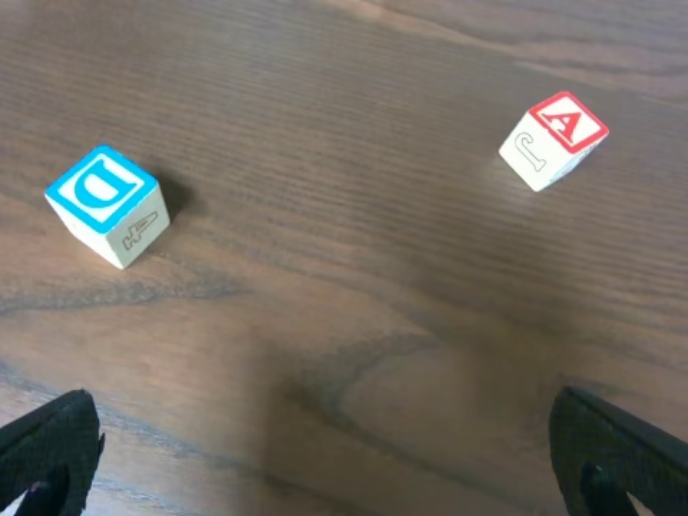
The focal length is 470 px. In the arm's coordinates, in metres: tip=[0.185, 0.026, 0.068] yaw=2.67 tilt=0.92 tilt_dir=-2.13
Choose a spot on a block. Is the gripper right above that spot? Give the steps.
Block: at (106, 199)
Spot straight below the gripper: (291, 457)
Error right in the image ≈ -0.071 m
Error up in the image ≈ 0.080 m
Image right, in the arm's axes = (cos(yaw), sin(yaw)) = (cos(2.67), sin(2.67)) = (-0.891, 0.454)
Image up, in the arm's axes = (-sin(yaw), cos(yaw)) = (-0.454, -0.891)
Move = error right × image right + error up × image up = -0.071 × (-0.891, 0.454) + 0.080 × (-0.454, -0.891) = (0.027, -0.104) m
Target = tip + move = (0.185, 0.026) + (0.027, -0.104) = (0.212, -0.078) m
Length of the move = √(0.027² + (-0.104)²) = 0.107 m
Lined up (within 0.02 m)? 0.107 ≥ 0.02, so no
